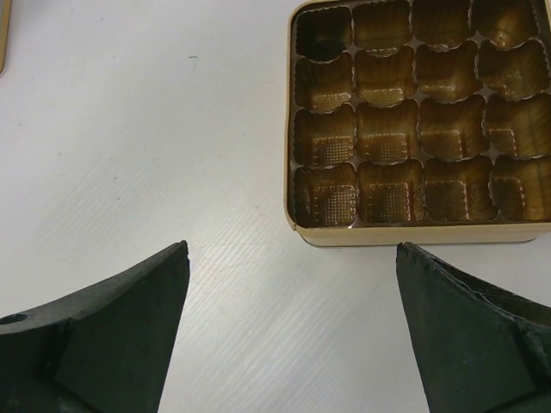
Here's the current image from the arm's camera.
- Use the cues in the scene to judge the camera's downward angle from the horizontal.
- 70°.
